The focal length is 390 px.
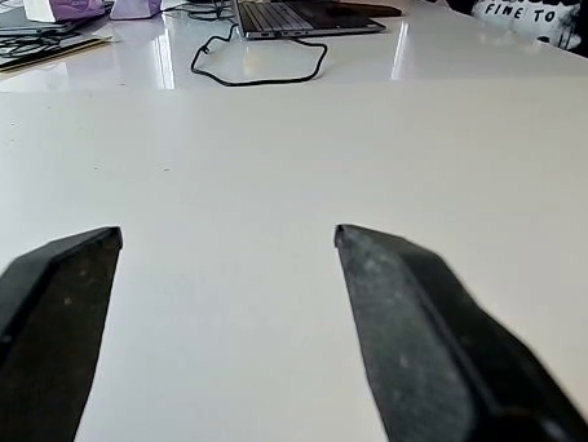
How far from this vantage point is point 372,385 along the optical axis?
0.275 ft

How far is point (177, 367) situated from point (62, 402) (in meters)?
0.098

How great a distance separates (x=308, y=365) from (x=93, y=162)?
9.36 inches

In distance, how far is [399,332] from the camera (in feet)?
0.236

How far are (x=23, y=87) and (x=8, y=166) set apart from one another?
0.217m

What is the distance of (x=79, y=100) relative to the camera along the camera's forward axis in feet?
1.339

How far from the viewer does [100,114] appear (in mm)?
375

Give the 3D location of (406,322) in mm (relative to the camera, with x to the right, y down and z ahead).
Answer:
(19, 17, 69)

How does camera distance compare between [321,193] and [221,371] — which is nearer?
[221,371]

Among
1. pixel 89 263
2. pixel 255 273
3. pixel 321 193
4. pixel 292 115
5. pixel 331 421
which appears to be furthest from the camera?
pixel 292 115

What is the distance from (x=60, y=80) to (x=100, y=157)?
24.5cm

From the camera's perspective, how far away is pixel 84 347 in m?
0.076

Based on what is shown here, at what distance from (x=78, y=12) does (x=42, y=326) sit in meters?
0.824

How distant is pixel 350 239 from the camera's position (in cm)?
9.5

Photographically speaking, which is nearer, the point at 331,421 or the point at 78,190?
the point at 331,421

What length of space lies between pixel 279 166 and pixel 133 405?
0.202 m

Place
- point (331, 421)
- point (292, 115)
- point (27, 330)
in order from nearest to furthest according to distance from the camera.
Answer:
point (27, 330) → point (331, 421) → point (292, 115)

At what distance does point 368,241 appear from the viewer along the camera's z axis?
0.087m

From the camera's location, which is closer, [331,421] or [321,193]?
[331,421]

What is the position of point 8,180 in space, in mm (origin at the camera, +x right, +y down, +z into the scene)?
(-214, -31, 271)

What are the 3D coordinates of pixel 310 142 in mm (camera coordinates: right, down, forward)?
(14, -67, 341)

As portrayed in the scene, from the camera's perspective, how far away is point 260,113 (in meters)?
0.388

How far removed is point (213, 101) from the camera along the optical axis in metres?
0.411
